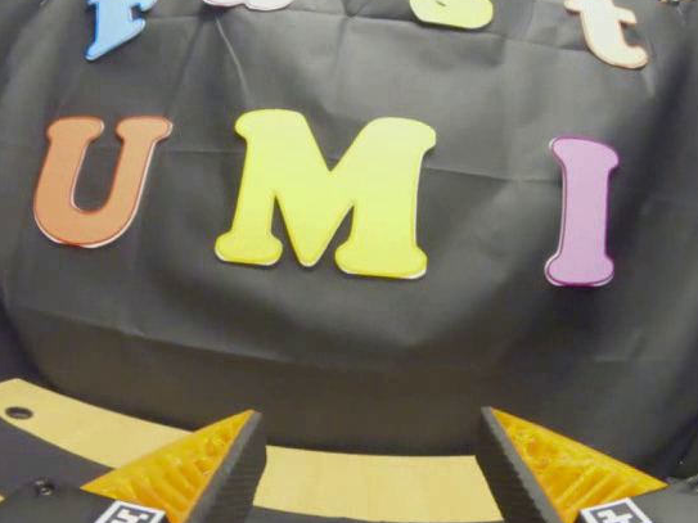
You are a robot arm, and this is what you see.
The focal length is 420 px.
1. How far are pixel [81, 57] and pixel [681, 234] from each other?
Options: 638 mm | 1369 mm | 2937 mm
1369 mm
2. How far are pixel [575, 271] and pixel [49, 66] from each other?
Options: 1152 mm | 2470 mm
1152 mm
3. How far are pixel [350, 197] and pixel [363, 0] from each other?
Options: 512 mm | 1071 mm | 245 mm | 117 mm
512 mm
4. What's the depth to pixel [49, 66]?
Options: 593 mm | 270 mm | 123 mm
593 mm
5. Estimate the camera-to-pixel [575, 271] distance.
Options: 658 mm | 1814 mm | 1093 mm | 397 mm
658 mm
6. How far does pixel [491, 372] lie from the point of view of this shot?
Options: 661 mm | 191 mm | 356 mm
661 mm
